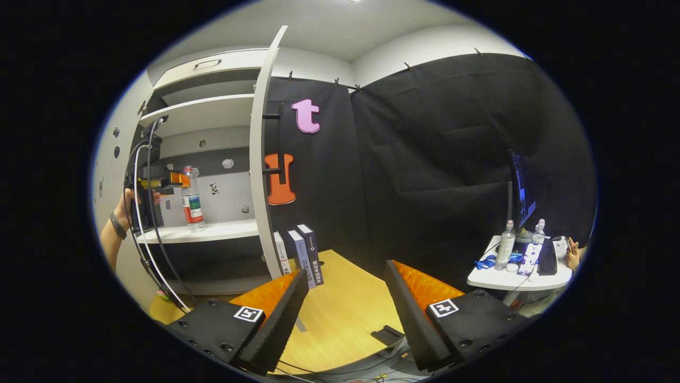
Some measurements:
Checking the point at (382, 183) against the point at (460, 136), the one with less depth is the point at (460, 136).
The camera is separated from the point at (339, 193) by 108.3 cm.
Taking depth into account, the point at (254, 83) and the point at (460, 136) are 97.8 cm apart.
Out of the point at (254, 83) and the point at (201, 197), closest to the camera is the point at (254, 83).
